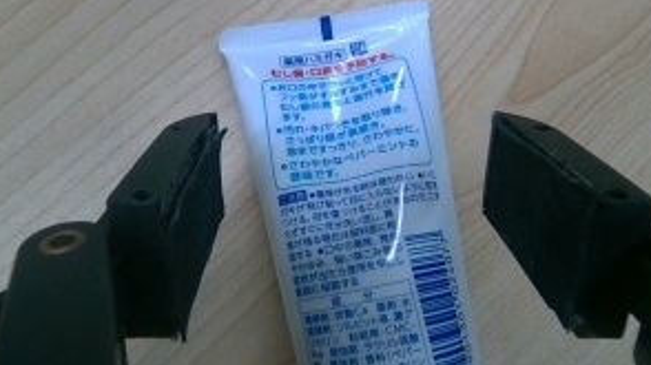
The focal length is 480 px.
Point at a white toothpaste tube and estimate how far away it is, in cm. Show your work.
Pixel: (353, 186)
Endpoints: (267, 219), (453, 191)
Size in the image = √((453 - 267)² + (219 - 191)²) = 188 px
Actual size ≈ 4.8 cm
Depth = focal length × actual size / size in the image = 480 × 4.8 / 188 = 12.3 cm
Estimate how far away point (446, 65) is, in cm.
14.7
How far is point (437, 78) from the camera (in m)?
0.147
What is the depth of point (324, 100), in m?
0.132
